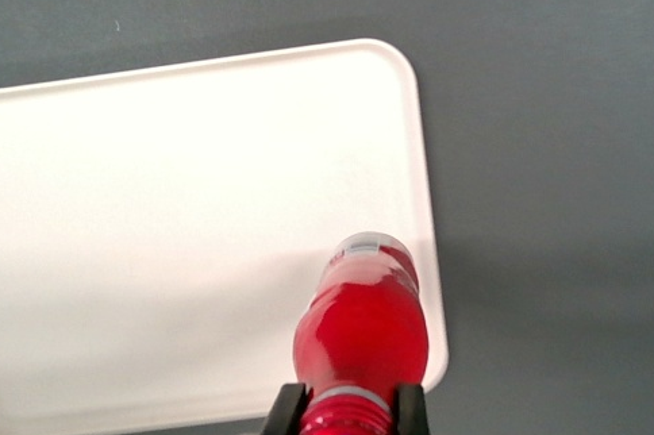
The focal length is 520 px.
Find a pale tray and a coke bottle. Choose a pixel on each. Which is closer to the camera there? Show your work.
Pale tray: pixel (143, 235), depth ~ 39.3 cm
Coke bottle: pixel (360, 330), depth ~ 17.5 cm
Depths: 17.5 < 39.3
Closer to the camera: coke bottle
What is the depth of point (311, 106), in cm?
38.0
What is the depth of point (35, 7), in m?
0.365
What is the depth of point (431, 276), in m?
0.400
